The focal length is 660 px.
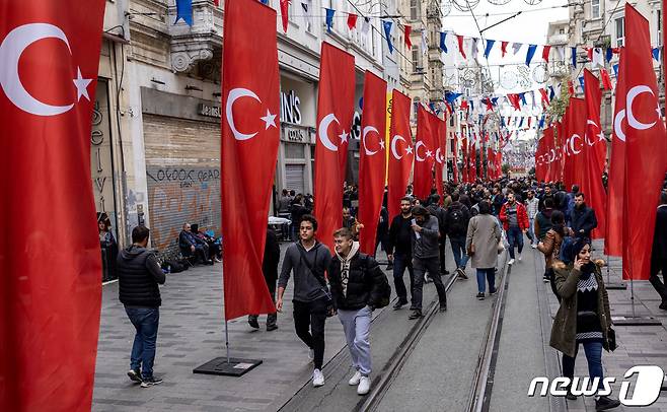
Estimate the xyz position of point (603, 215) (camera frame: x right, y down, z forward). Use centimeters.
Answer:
(560, 20, 1360)

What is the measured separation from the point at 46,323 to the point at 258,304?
4610 mm

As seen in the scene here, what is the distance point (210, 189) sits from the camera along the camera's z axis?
19734 millimetres

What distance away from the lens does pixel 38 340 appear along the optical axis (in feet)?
11.1

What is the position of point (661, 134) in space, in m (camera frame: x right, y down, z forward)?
(4.32, -0.94, 8.65)

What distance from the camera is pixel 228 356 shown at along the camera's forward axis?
7.88 m

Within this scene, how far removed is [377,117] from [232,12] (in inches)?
207

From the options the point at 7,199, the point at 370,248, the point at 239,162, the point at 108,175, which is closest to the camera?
the point at 7,199

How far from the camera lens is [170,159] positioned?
1784 centimetres

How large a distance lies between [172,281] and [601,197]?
376 inches

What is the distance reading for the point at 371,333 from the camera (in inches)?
372

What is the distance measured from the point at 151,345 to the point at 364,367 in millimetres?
2355

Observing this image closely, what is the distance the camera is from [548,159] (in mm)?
35938

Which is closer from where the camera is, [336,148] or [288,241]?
[336,148]

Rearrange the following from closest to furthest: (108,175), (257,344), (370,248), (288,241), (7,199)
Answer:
(7,199), (257,344), (370,248), (108,175), (288,241)

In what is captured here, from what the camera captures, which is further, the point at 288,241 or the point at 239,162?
the point at 288,241

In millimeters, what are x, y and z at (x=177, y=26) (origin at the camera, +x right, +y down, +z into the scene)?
(-4136, -4756, 17438)

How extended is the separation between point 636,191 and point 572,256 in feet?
10.8

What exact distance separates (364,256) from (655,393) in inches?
121

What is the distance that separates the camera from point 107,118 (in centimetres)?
1545

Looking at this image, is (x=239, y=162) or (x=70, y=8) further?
(x=239, y=162)

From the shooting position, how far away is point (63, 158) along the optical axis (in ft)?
11.4

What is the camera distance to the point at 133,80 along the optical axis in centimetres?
1605
